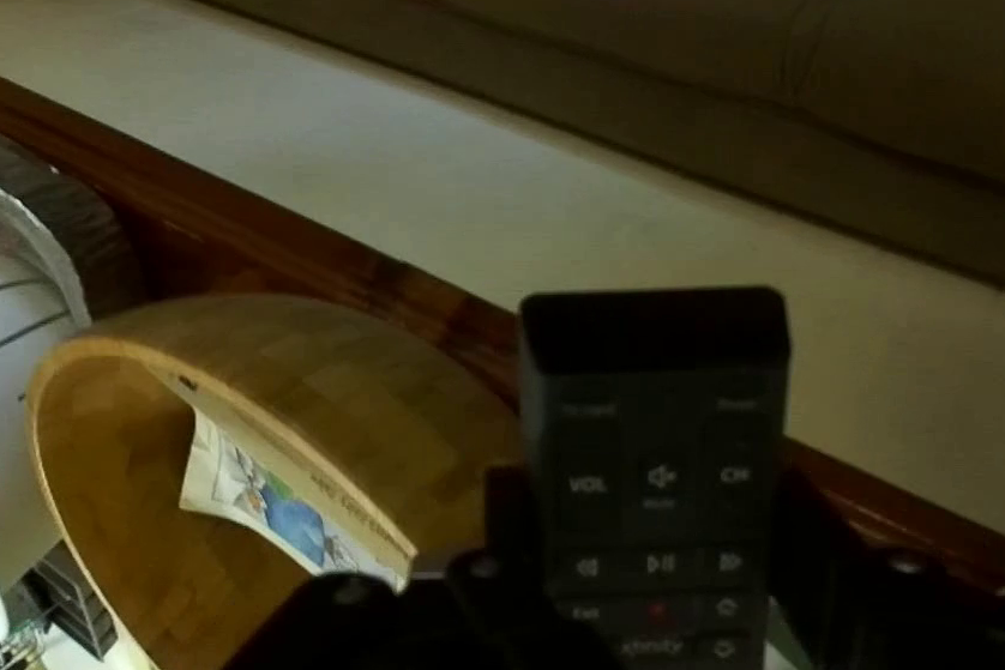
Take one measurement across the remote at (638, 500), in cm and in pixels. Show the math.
True span ~ 4.1 cm
Endpoints: (538, 502), (773, 499)
Span in the image = sqrt((773 - 538)**2 + (502 - 499)**2) = 235 px
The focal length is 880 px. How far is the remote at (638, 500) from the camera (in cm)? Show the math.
Distance = focal length * true span / span in the image = 880 * 4.1 / 235 = 15.4 cm
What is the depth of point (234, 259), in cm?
44.5
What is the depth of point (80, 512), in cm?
41.0
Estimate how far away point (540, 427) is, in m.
0.148
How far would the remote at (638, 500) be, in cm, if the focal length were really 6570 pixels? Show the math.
Distance = focal length * true span / span in the image = 6570 * 4.1 / 235 = 114.6 cm
